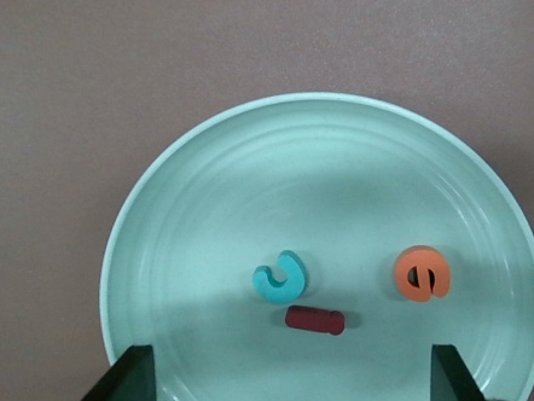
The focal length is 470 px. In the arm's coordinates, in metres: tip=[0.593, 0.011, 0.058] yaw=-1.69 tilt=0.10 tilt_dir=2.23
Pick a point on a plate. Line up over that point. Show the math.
Plate: pixel (340, 179)
Where the gripper would land: (312, 285)
Offset right in the image: about 0.014 m
Offset up in the image: about 0.051 m
Image right, in the arm's axes = (cos(yaw), sin(yaw)) = (cos(-1.69), sin(-1.69)) = (-0.119, -0.993)
Image up, in the arm's axes = (-sin(yaw), cos(yaw)) = (0.993, -0.119)
Move = offset right * image right + offset up * image up = 0.014 * (-0.119, -0.993) + 0.051 * (0.993, -0.119) = (0.049, -0.020) m
Goal = tip + move = (0.593, 0.011) + (0.049, -0.020) = (0.642, -0.009) m
Length of the move = sqrt(0.049^2 + (-0.020)^2) = 0.053 m
Lined up before the move (within 0.02 m)? 0.053 >= 0.02, so no
